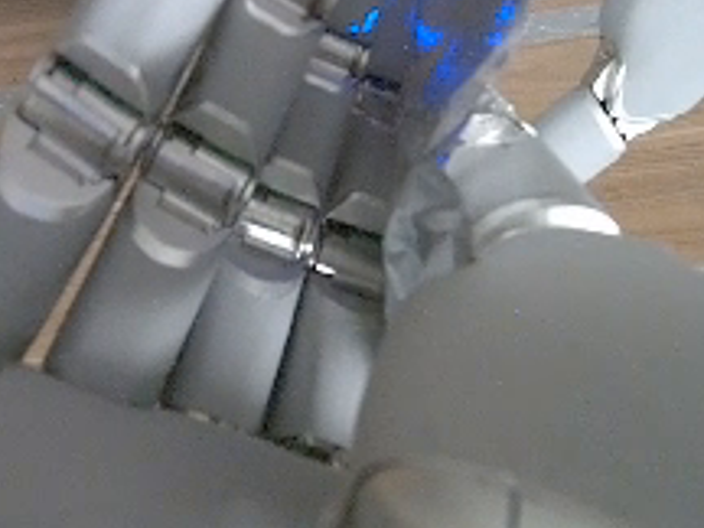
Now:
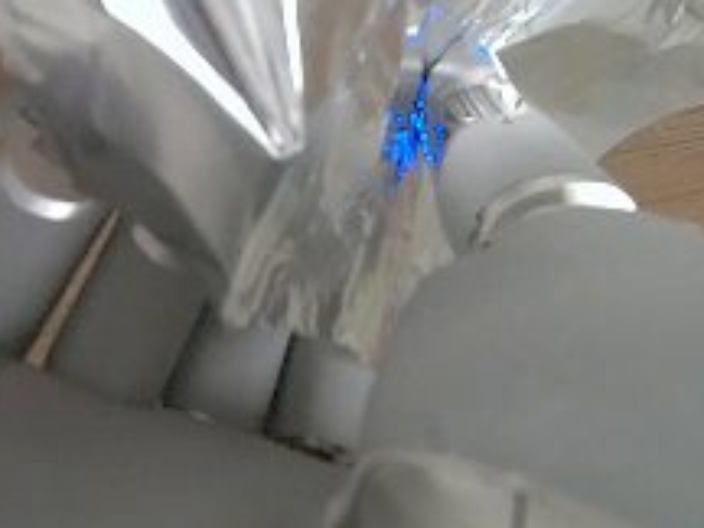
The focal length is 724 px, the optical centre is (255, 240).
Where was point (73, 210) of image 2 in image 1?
moved
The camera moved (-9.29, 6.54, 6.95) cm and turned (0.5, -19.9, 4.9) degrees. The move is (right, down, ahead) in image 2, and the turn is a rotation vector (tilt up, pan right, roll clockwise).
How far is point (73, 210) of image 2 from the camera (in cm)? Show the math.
Same point in image 1: it moved, so can't triangulate
Depth ≈ 9.9 cm
